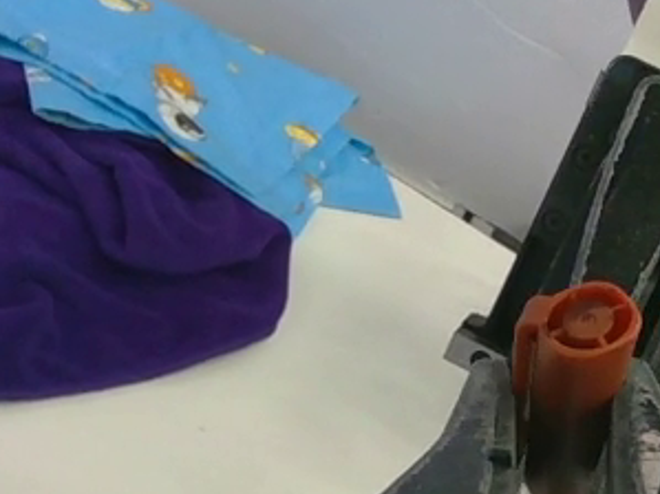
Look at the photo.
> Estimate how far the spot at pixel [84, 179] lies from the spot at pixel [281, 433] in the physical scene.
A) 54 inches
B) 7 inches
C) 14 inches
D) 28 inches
B
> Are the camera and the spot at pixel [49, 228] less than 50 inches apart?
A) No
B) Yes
B
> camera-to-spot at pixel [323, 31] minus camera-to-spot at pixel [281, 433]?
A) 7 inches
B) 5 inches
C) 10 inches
C
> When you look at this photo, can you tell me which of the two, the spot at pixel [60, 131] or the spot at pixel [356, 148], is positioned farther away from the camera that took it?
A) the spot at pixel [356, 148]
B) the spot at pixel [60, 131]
A
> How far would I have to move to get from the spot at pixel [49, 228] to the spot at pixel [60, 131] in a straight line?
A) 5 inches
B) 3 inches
B
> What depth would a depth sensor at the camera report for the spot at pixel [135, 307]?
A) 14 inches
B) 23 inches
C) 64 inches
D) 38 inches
B
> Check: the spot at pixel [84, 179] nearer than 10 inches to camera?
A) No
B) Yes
A
